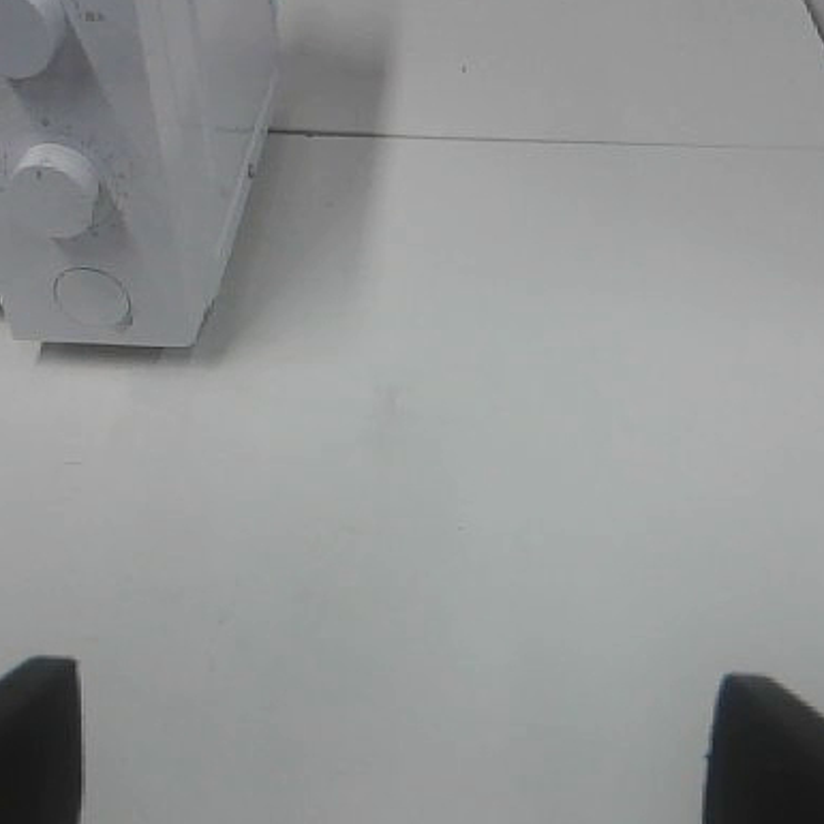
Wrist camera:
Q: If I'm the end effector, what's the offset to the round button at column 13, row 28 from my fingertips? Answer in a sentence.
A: Go 5.5 inches to the left, 3.1 inches up and 13.3 inches forward.
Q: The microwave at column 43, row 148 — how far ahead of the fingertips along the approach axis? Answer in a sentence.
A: It's 14.6 inches.
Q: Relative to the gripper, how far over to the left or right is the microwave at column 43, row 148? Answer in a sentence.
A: I'd say 5.7 inches to the left.
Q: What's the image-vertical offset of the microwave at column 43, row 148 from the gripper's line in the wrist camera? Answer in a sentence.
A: It's 1.3 inches up.
